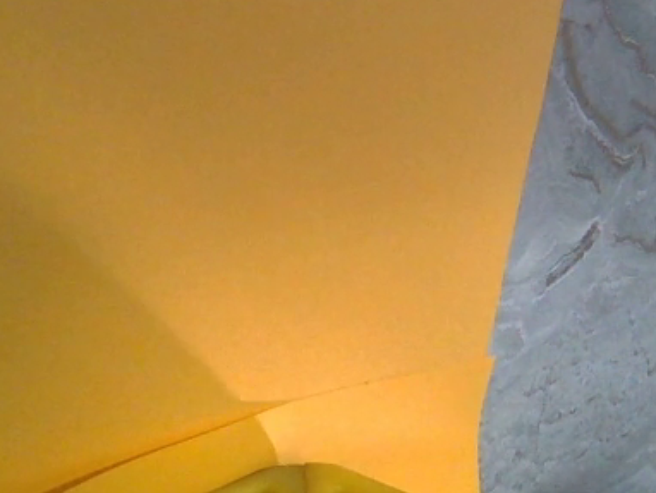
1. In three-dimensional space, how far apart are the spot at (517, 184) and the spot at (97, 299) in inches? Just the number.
3.1
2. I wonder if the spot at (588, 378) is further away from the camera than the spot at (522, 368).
Yes.
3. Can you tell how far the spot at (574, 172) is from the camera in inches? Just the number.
5.4
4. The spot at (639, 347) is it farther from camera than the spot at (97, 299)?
Yes.
